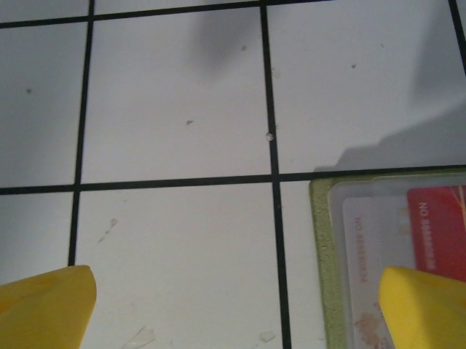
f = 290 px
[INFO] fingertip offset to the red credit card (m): right: 0.091 / up: 0.002 / forward: 0.040
